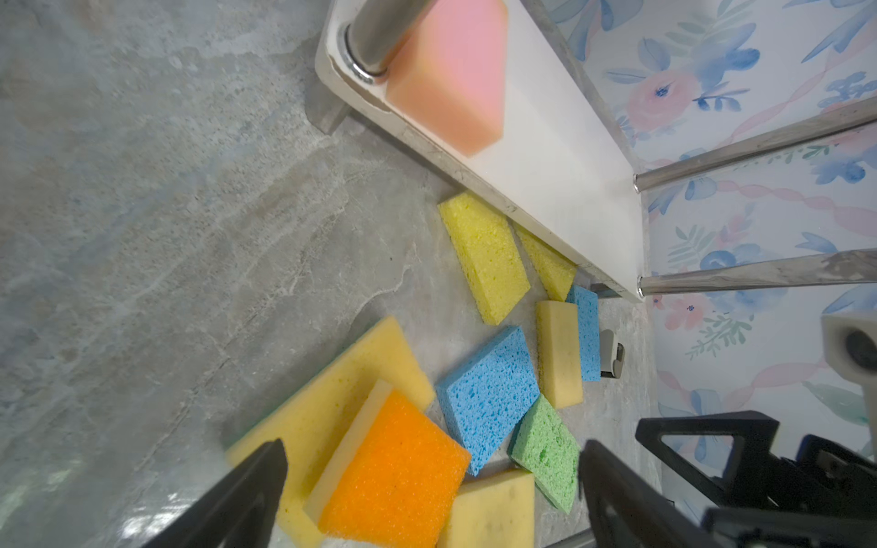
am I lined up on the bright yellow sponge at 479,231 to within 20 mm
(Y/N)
N.
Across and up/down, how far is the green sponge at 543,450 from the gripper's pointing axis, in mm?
To center the green sponge at 543,450 on the tool axis, the gripper moves 116 mm right and 204 mm down.
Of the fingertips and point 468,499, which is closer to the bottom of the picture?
Point 468,499 is nearer the bottom of the picture than the fingertips.
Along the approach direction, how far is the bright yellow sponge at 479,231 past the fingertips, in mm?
Along the tool axis, the bright yellow sponge at 479,231 sits beyond the tool tip by 219 mm.
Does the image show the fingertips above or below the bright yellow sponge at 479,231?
In the image, the fingertips are below the bright yellow sponge at 479,231.
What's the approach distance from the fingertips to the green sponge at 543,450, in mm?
Along the gripper's pointing direction, the green sponge at 543,450 lies ahead of the fingertips by 147 mm.
